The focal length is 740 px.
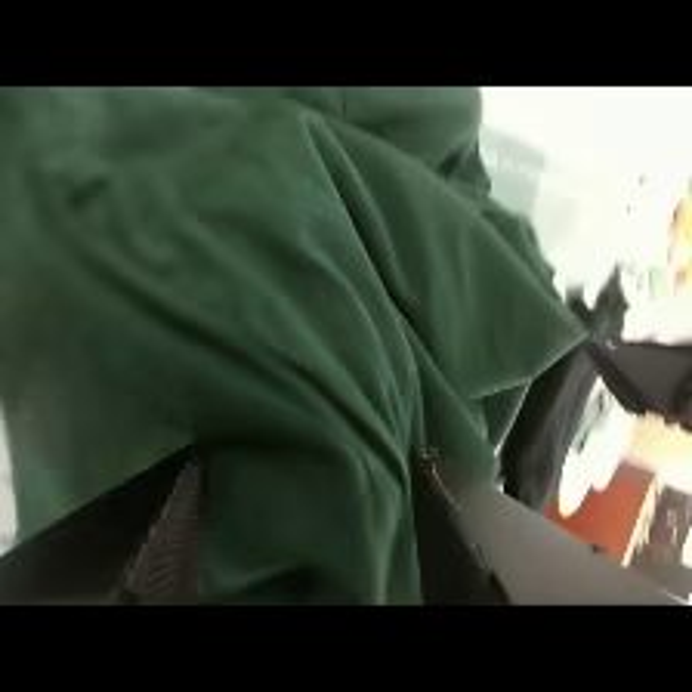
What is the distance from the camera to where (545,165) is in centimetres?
54.2

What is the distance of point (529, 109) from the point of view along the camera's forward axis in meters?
0.48

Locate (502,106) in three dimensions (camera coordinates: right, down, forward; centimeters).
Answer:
(10.7, -15.0, 44.2)

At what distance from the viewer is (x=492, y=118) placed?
1.434 feet

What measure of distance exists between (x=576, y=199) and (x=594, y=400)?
0.49m

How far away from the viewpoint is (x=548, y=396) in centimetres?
82.1

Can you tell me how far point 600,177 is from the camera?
690mm

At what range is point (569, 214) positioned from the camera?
0.65 meters

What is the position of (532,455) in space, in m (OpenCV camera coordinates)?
(0.238, 0.111, 0.839)

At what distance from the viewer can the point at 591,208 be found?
0.70m

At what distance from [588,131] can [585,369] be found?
36.0cm

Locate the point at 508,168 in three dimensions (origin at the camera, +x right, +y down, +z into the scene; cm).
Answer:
(12.1, -12.3, 48.2)

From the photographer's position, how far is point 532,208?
1.831 ft

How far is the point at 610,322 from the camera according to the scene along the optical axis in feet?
3.02
